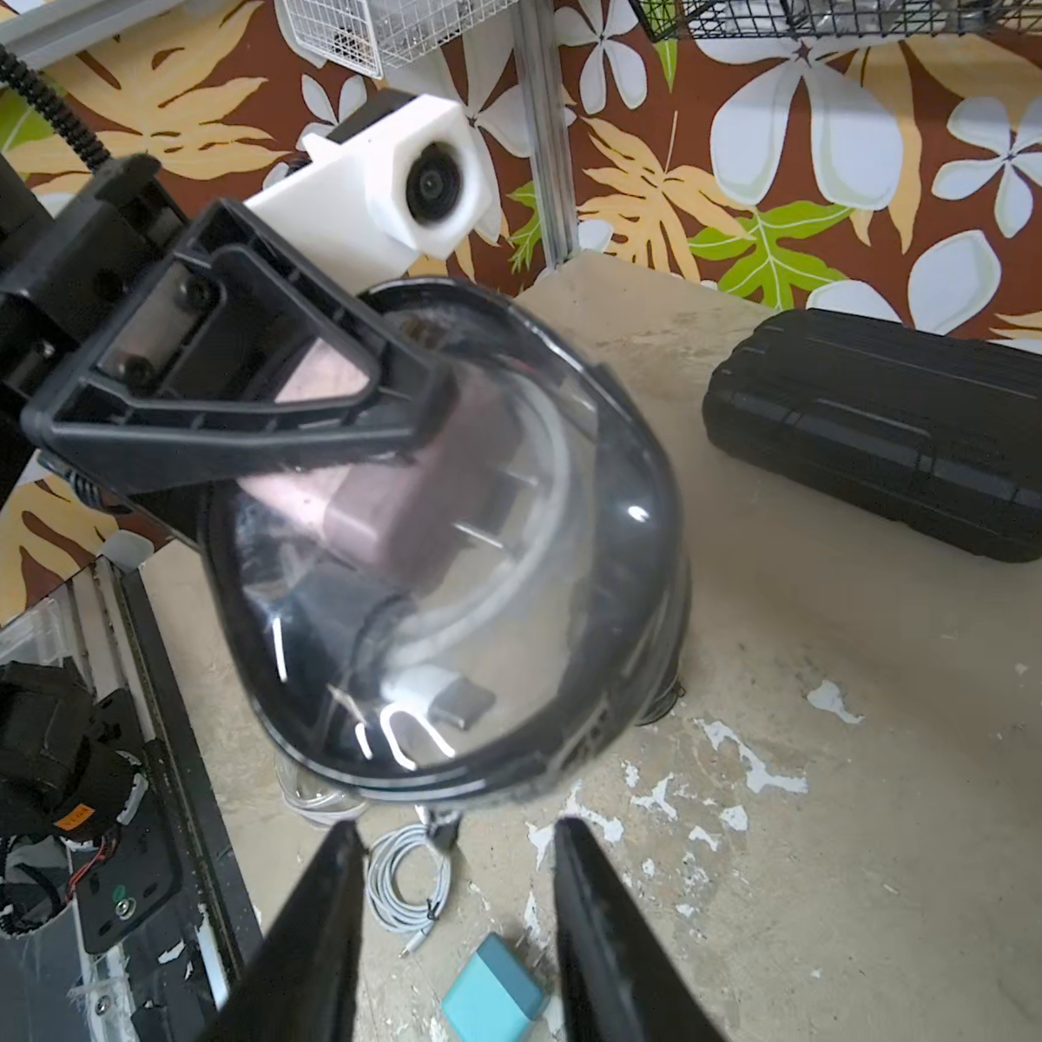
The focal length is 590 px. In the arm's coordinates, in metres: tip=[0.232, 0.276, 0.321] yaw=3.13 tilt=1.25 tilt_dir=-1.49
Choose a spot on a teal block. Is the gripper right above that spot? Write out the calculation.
Teal block: pixel (494, 1000)
Spot straight below the gripper: (456, 852)
Offset right in the image ~ -0.057 m, after correcting for the viewing angle (in raw pixels, the point is right of the landing spot)
Offset up in the image ~ 0.017 m, after correcting for the viewing angle (in raw pixels, the point is below the landing spot)
Image right, in the arm's axes = (cos(yaw), sin(yaw)) = (cos(3.13), sin(3.13)) = (-1.000, 0.012)
Image up, in the arm's axes = (-sin(yaw), cos(yaw)) = (-0.012, -1.000)
Move = offset right * image right + offset up * image up = -0.057 * (-1.000, 0.012) + 0.017 * (-0.012, -1.000) = (0.057, -0.018) m
New position = tip + move = (0.232, 0.276) + (0.057, -0.018) = (0.289, 0.258) m
Distance to move = sqrt(0.057**2 + (-0.018)**2) = 0.060 m
Lined up (within 0.02 m)? 0.060 >= 0.02, so no
